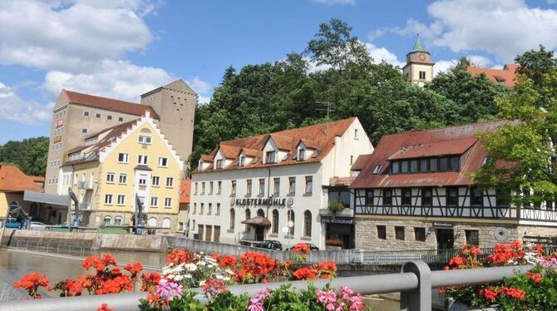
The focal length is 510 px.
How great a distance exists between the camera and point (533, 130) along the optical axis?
77.8ft

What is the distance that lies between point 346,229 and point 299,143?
867 cm

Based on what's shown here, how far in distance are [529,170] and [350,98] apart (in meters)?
31.9

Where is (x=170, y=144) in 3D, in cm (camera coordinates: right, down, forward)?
(-1344, -139, 6375)

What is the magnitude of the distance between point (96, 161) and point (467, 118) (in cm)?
4050

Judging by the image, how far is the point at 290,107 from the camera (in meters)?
61.4

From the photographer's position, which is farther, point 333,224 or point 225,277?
point 333,224

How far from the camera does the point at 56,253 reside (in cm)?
4294

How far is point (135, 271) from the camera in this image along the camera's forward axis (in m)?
4.39

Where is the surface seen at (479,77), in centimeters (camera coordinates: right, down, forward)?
(2135, -826, 5472)

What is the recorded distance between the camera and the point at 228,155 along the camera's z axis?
52562 mm

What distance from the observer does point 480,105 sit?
171 feet

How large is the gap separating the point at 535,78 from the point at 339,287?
53843mm

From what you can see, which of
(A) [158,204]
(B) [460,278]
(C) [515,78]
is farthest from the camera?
(A) [158,204]

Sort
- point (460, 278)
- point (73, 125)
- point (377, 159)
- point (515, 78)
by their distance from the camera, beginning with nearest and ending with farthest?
point (460, 278)
point (515, 78)
point (377, 159)
point (73, 125)

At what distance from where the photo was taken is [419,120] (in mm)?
50812

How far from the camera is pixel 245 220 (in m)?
45.4

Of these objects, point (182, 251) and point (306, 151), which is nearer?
point (182, 251)

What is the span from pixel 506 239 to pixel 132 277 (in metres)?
27.9

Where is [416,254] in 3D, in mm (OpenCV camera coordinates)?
(7632, 5478, 28375)

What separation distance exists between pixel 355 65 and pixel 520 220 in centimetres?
4016

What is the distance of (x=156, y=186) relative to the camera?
61406mm

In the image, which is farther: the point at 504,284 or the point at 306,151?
the point at 306,151
